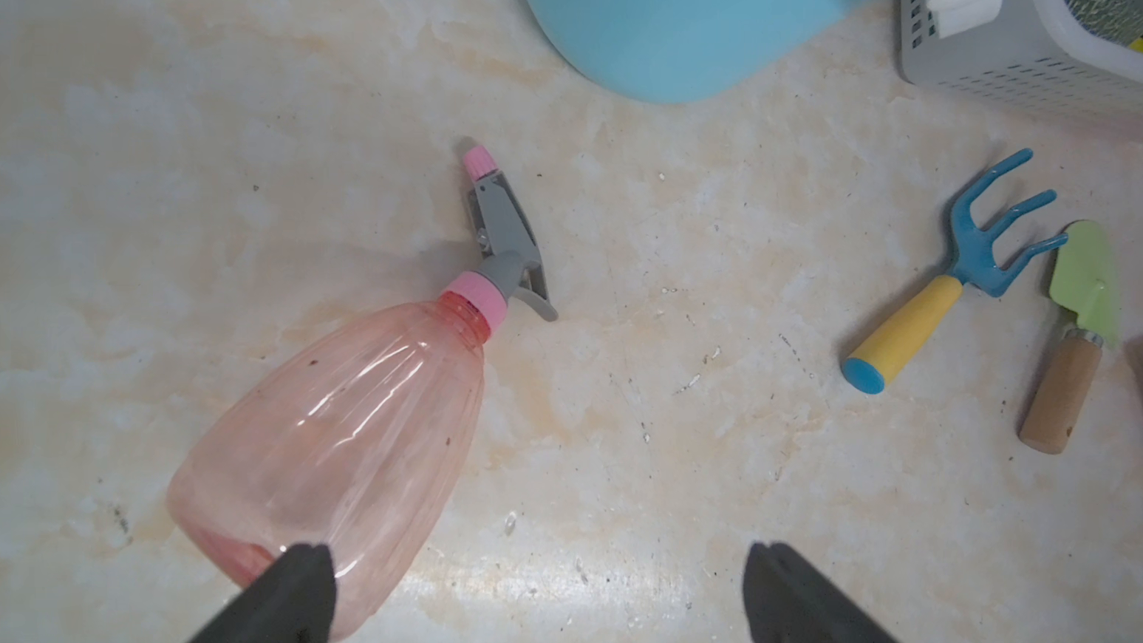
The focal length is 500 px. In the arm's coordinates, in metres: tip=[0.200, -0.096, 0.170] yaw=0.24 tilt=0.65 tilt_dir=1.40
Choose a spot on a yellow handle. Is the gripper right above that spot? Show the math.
Yellow handle: at (934, 301)
Going straight down, the gripper lands at: (429, 417)
Offset right in the image ≈ 0.314 m
Offset up in the image ≈ 0.055 m
Image right, in the arm's axes = (cos(yaw), sin(yaw)) = (cos(0.24), sin(0.24)) = (0.971, 0.238)
Image up, in the arm's axes = (-sin(yaw), cos(yaw)) = (-0.238, 0.971)
Move = offset right × image right + offset up × image up = 0.314 × (0.971, 0.238) + 0.055 × (-0.238, 0.971) = (0.292, 0.128) m
New position = tip + move = (0.200, -0.096) + (0.292, 0.128) = (0.492, 0.032) m
Distance to move = √(0.292² + 0.128²) = 0.319 m
Lined up (within 0.02 m)? 0.319 ≥ 0.02, so no
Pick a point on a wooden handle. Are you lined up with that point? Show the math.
Wooden handle: at (1062, 395)
Going straight down, the gripper lands at: (429, 417)
Offset right in the image ≈ 0.421 m
Offset up in the image ≈ -0.003 m
Image right, in the arm's axes = (cos(yaw), sin(yaw)) = (cos(0.24), sin(0.24)) = (0.971, 0.238)
Image up, in the arm's axes = (-sin(yaw), cos(yaw)) = (-0.238, 0.971)
Move = offset right × image right + offset up × image up = 0.421 × (0.971, 0.238) + (-0.003) × (-0.238, 0.971) = (0.410, 0.097) m
New position = tip + move = (0.200, -0.096) + (0.410, 0.097) = (0.610, 0.001) m
Distance to move = √(0.410² + 0.097²) = 0.421 m
Lined up (within 0.02 m)? 0.421 ≥ 0.02, so no
